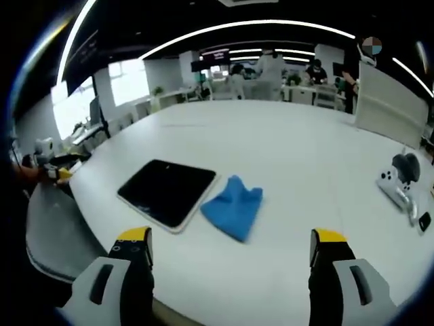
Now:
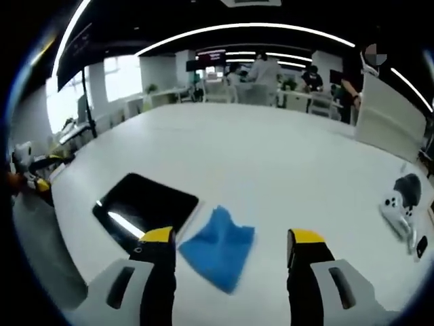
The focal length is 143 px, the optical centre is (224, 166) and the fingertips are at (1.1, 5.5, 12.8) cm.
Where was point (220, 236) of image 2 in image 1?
[234, 198]
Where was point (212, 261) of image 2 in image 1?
[227, 217]
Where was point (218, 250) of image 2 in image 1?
[233, 208]
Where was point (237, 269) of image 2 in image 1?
[249, 222]
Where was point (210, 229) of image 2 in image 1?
[226, 192]
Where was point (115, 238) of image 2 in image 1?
[142, 209]
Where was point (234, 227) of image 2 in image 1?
[245, 191]
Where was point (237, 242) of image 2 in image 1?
[248, 201]
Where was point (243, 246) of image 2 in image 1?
[253, 204]
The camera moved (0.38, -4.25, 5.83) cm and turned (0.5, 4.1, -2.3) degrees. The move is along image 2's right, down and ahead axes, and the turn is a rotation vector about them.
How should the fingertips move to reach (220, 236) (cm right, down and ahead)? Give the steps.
In image 1: (234, 198)
Lens distortion: too large to triangulate
Depth: about 18.2 cm
Right of the camera: about -0.5 cm
Down from the camera: about 9.7 cm
Offset = (right, down, depth) - fingertips = (-0.5, 9.7, 18.2) - (1.1, 5.5, 12.8) = (-1.6, 4.2, 5.4) cm
Is that point where the fingertips would close? no
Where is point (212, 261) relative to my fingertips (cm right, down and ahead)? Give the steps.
In image 1: (227, 217)
Lens distortion: too large to triangulate
Depth: about 15.6 cm
Right of the camera: about -1.5 cm
Down from the camera: about 12.2 cm
Offset = (right, down, depth) - fingertips = (-1.5, 12.2, 15.6) - (1.1, 5.5, 12.8) = (-2.6, 6.7, 2.8) cm
Is that point where the fingertips would close? no
